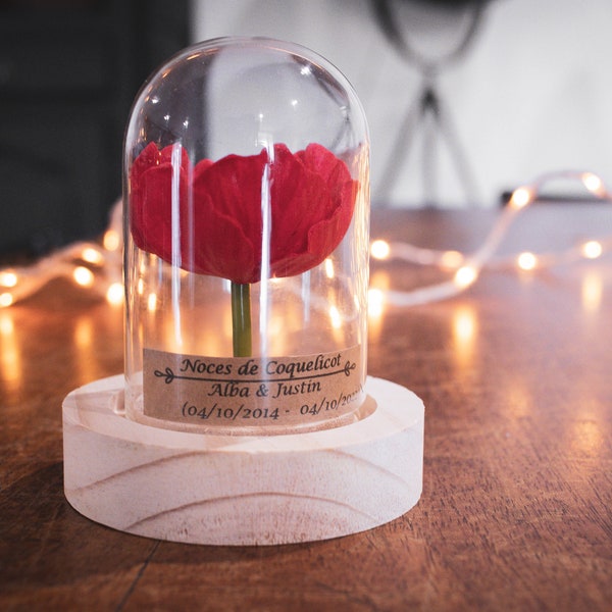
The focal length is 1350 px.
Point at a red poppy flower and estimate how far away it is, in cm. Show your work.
Pixel: (236, 210)
Edges: (130, 210), (352, 210)
Span in the image = 352 - 130 = 222 px
Actual span: about 6.2 cm
Depth = focal length * actual span / span in the image = 1350 * 6.2 / 222 = 37.7 cm
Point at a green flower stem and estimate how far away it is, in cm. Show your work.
Pixel: (241, 319)
Edges: (238, 283), (242, 356)
Span in the image = sqrt((242 - 238)^2 + (356 - 283)^2) = 73 px
Actual span: about 2.1 cm
Depth = focal length * actual span / span in the image = 1350 * 2.1 / 73 = 38.8 cm
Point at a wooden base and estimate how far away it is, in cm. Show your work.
Pixel: (241, 473)
Edges: (66, 470), (421, 473)
Span in the image = sqrt((421 - 66)^2 + (473 - 470)^2) = 355 px
Actual span: about 9.3 cm
Depth = focal length * actual span / span in the image = 1350 * 9.3 / 355 = 35.4 cm
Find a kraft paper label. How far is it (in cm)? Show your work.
Pixel: (251, 389)
Edges: (145, 389), (361, 387)
Span in the image = sqrt((361 - 145)^2 + (389 - 387)^2) = 216 px
Actual span: about 5.9 cm
Depth = focal length * actual span / span in the image = 1350 * 5.9 / 216 = 36.9 cm
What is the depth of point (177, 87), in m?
0.411
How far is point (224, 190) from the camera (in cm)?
37.0
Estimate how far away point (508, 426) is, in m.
0.455
